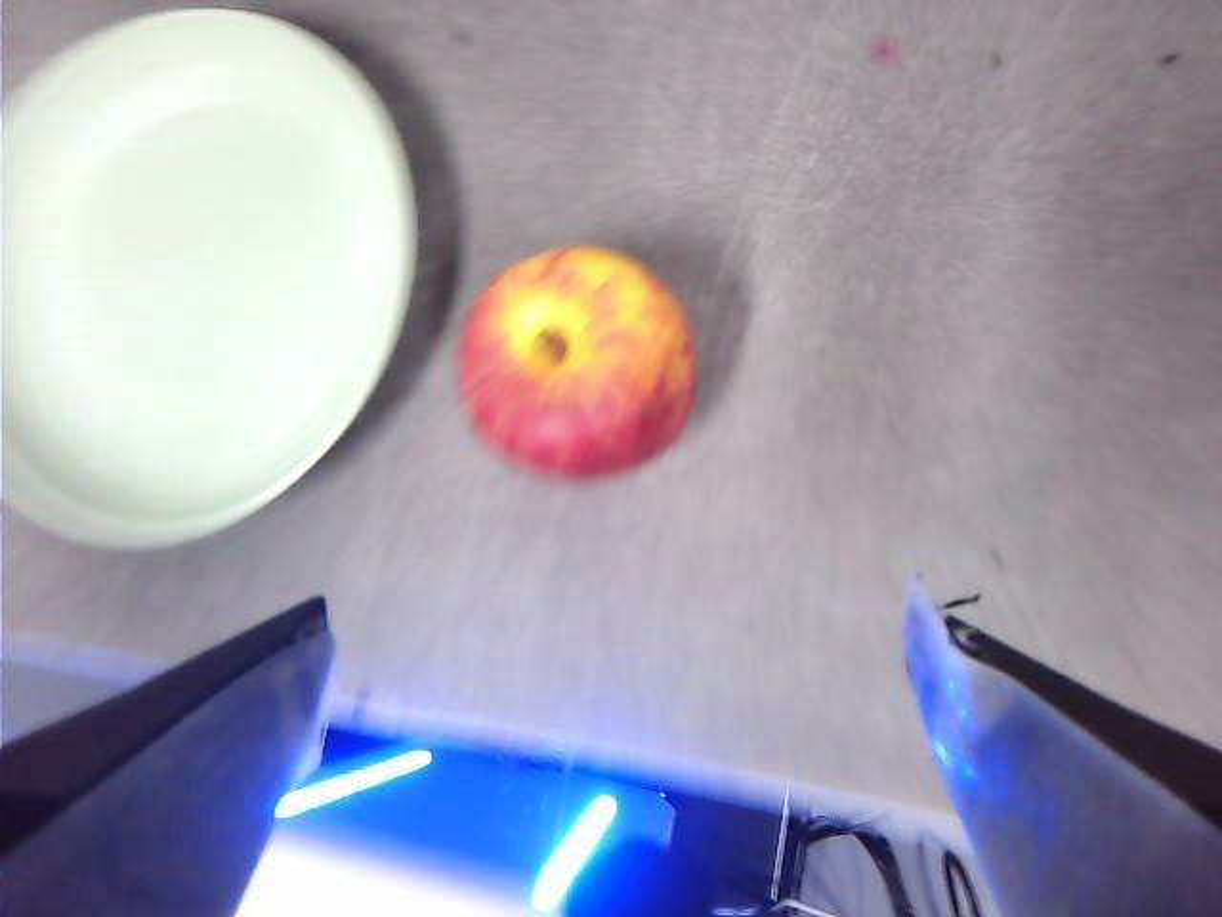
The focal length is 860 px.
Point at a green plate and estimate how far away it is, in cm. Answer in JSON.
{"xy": [184, 268], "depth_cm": 35.2}
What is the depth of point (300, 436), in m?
0.32
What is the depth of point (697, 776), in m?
0.29
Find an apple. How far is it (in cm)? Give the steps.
Position in the image: (577, 358)
Edge pixels: (459, 360), (694, 360)
Size in pixels = 694 − 459 = 235 px
Physical size ≈ 7.2 cm
Depth = focal length × physical size ÷ size in pixels = 860 × 7.2 ÷ 235 = 26.3 cm
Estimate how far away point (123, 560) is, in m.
0.35
